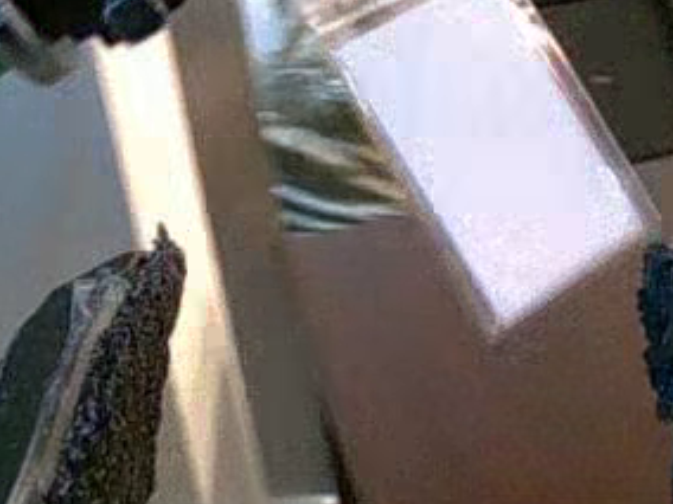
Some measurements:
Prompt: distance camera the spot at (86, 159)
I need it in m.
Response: 0.494 m.

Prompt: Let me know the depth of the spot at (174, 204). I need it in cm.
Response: 57.8 cm.

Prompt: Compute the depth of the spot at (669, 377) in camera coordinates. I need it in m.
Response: 0.108 m.

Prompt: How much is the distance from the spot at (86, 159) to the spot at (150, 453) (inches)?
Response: 16.3 in.

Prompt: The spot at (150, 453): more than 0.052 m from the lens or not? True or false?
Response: True.

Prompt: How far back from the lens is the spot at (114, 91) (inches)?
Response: 19.0 in.

